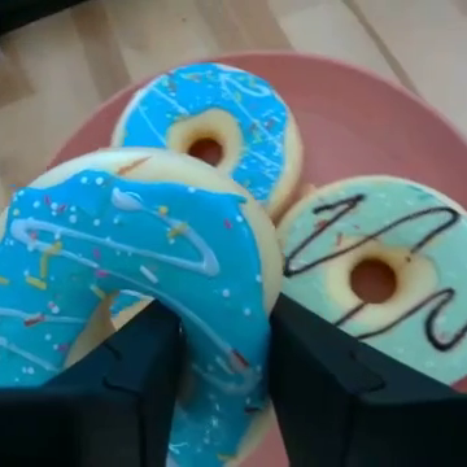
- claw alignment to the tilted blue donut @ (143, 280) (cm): left: 1.9, up: 1.7
